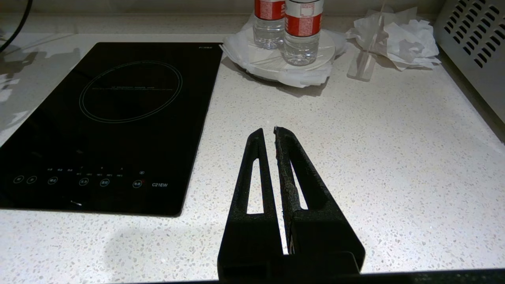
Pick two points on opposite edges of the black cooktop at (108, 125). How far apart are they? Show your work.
Physical span: about 30.5 cm
Endpoints: (26, 121), (202, 130)
Apparent span = sqrt((202 - 26)^2 + (130 - 121)^2) = 176 px
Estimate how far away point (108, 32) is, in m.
0.633
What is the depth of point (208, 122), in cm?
42.4
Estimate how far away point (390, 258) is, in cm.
28.3
